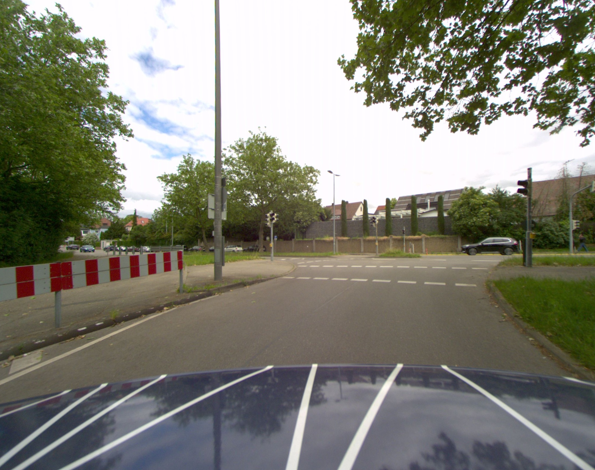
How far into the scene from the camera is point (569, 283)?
524 centimetres

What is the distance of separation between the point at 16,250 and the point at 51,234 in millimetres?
4713

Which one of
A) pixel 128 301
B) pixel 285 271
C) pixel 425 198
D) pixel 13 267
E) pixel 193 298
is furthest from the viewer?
pixel 425 198

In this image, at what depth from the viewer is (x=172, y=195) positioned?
32930 millimetres

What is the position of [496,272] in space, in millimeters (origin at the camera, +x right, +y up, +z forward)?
(7316, -1360, 8703)

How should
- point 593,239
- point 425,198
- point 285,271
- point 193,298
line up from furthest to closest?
point 425,198
point 593,239
point 285,271
point 193,298

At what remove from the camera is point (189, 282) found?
9.46 m

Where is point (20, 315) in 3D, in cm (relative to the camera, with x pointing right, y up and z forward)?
(-688, -203, 682)

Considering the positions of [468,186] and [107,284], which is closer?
[107,284]

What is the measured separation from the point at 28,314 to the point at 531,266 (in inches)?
588

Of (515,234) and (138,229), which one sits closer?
(515,234)

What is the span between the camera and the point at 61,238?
861 inches

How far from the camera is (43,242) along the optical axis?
19395 millimetres

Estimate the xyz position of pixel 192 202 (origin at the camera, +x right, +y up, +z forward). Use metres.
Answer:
(-14.15, 4.37, 35.70)

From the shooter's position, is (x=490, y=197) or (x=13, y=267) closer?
(x=13, y=267)

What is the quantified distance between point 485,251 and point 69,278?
27121 millimetres

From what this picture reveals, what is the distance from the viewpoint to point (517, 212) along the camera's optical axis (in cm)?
2638

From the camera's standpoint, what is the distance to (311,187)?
30.3 m

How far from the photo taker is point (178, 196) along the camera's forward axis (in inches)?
1313

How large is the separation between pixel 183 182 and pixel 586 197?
49.7 meters

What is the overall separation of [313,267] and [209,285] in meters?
5.86

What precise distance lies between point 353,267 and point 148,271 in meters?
8.90

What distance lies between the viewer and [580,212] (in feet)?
84.1
